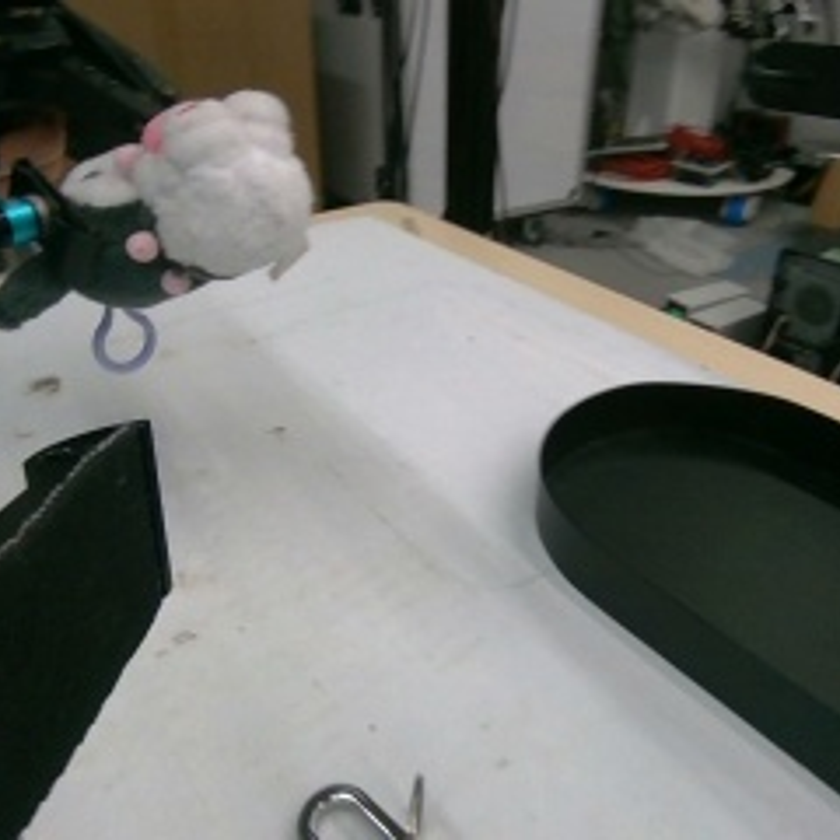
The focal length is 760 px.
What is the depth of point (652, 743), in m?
0.247
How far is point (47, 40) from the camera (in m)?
0.290
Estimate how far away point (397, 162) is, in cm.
148.0
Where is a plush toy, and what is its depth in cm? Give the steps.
Location: (183, 208)
Edge pixels: (99, 155), (185, 287)
Apparent size = √((185 - 99)² + (287 - 155)²) = 158 px
Actual size ≈ 5.2 cm
Depth = focal length · actual size / apparent size = 760 · 5.2 / 158 = 25.0 cm
